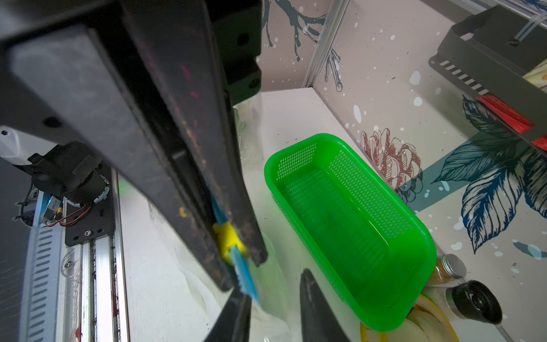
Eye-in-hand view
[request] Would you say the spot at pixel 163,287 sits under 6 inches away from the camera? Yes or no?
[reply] No
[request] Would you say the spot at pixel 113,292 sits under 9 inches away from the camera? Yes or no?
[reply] No
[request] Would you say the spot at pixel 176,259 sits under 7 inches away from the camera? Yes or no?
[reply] No
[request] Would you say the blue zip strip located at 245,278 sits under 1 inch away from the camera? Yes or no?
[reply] No
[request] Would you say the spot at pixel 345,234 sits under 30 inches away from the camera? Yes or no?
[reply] Yes
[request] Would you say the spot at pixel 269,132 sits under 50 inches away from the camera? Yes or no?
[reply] Yes
